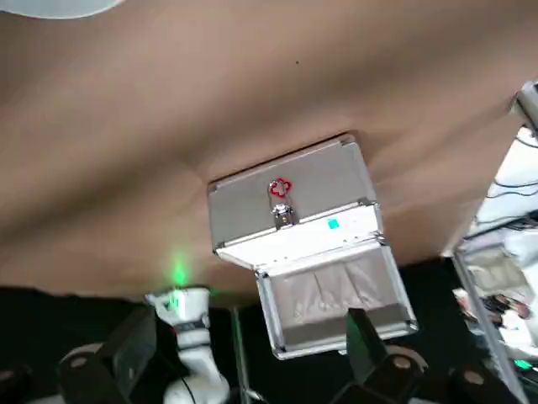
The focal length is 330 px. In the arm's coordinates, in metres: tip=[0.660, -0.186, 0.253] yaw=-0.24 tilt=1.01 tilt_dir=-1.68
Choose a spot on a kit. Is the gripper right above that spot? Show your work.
Kit: pixel (294, 214)
Where the gripper would land: above the picture
Offset right in the picture ≈ 0.070 m
Offset up in the picture ≈ -0.256 m
Picture right, in the arm's axes = (cos(yaw), sin(yaw)) = (cos(-0.24), sin(-0.24)) = (0.971, -0.238)
Picture up, in the arm's axes = (-sin(yaw), cos(yaw)) = (0.238, 0.971)
Move = offset right * picture right + offset up * picture up = 0.070 * (0.971, -0.238) + (-0.256) * (0.238, 0.971) = (0.007, -0.265) m
New position = tip + move = (0.660, -0.186) + (0.007, -0.265) = (0.667, -0.451) m
Distance to move = sqrt(0.007^2 + (-0.265)^2) = 0.265 m
Lined up (within 0.02 m)? 0.265 >= 0.02, so no
